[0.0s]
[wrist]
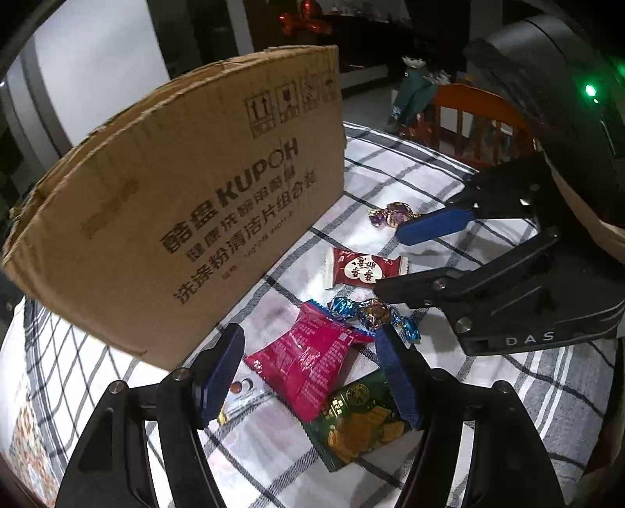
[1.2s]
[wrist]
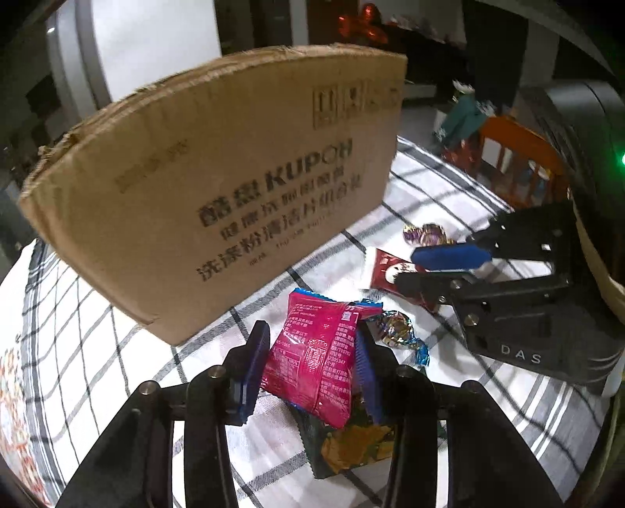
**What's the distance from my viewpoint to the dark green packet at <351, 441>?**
As far as I can tell, the dark green packet at <351, 441> is 0.111 meters from the camera.

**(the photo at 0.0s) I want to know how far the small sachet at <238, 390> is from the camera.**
The small sachet at <238, 390> is at a depth of 0.137 meters.

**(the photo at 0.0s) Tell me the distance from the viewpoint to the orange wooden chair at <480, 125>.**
Looking through the camera, the orange wooden chair at <480, 125> is about 0.375 meters away.

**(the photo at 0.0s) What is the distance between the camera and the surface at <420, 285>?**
The depth at the surface at <420, 285> is 0.111 meters.

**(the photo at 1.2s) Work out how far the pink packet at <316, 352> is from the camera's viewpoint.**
The z-distance from the camera to the pink packet at <316, 352> is 0.103 meters.

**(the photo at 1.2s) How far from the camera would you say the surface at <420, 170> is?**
The distance between the lens and the surface at <420, 170> is 0.274 meters.

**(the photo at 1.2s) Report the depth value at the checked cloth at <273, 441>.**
The depth of the checked cloth at <273, 441> is 0.120 meters.

